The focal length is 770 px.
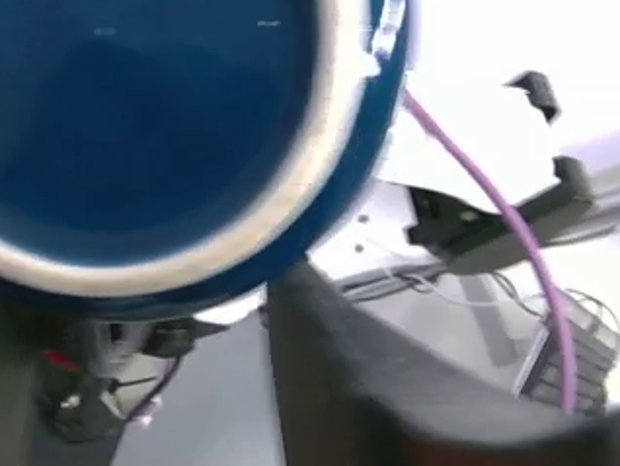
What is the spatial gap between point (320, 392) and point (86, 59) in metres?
0.053

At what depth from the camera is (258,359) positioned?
0.997 meters

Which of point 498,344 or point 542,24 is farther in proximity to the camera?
point 498,344

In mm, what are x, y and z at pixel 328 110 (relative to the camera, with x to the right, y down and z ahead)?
(2, -16, 98)

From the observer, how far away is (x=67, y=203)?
0.106m

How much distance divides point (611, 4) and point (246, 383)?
0.581 meters

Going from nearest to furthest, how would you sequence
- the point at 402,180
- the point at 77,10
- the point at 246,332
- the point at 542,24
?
1. the point at 77,10
2. the point at 402,180
3. the point at 542,24
4. the point at 246,332

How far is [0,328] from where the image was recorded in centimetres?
11.0

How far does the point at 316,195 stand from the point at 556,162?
40.0 cm

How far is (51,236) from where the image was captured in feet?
0.348

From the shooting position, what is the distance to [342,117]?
0.326 feet

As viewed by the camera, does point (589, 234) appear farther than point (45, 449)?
Yes

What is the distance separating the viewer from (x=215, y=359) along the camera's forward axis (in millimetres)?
904

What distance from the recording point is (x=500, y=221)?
50.7cm

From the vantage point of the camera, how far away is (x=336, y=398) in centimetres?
8.3

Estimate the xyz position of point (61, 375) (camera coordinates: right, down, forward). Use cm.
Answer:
(-21.5, 12.4, 64.9)

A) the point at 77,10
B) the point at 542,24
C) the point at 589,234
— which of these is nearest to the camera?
the point at 77,10

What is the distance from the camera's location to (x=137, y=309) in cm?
10.9

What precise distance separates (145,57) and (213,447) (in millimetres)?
793

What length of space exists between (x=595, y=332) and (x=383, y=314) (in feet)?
0.891

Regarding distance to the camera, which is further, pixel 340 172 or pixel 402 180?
pixel 402 180

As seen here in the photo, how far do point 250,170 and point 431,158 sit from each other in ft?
1.085

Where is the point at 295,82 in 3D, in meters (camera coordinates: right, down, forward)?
(-0.002, -0.020, 0.101)
